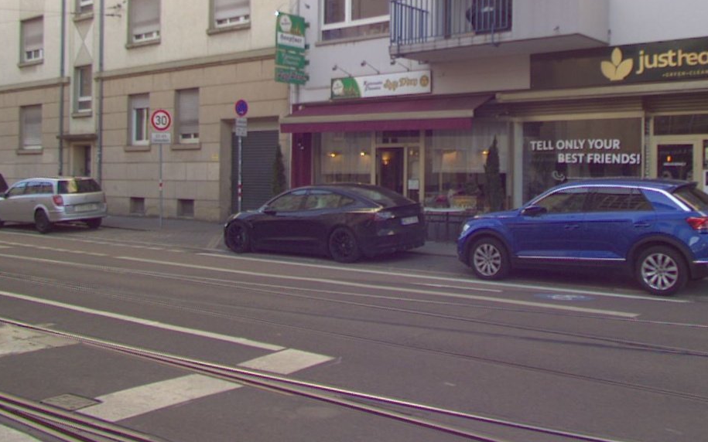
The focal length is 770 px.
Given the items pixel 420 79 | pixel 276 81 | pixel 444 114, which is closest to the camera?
pixel 444 114

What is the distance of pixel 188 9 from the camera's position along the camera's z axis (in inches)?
897

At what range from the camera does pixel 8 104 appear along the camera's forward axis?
30.1m

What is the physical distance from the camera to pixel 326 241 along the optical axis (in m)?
14.3

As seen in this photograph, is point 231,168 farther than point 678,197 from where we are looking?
Yes

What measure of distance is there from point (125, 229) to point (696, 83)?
14999mm

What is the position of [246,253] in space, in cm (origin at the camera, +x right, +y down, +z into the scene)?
(-220, 65, 1599)

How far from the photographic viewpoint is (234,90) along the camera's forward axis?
70.9 feet

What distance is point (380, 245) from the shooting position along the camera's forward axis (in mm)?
13755

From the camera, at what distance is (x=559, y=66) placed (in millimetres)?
15302

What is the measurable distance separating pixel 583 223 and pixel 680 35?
5.19m

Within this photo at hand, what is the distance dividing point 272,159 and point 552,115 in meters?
8.25

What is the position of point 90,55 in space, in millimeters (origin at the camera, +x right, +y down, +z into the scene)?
(-9080, -5548, 26401)

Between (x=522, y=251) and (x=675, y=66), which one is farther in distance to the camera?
(x=675, y=66)

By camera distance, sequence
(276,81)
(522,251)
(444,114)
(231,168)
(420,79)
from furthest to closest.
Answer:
1. (231,168)
2. (276,81)
3. (420,79)
4. (444,114)
5. (522,251)

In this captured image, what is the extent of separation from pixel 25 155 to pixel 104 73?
585 cm

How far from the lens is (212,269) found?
12943mm

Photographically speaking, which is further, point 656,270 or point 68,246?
point 68,246

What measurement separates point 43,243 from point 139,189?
6.29 m

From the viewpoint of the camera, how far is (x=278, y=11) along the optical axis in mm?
20387

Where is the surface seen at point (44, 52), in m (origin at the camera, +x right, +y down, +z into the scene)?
(-11.40, -6.07, 28.27)

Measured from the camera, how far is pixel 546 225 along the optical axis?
11.2 meters

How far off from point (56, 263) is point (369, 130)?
23.9ft
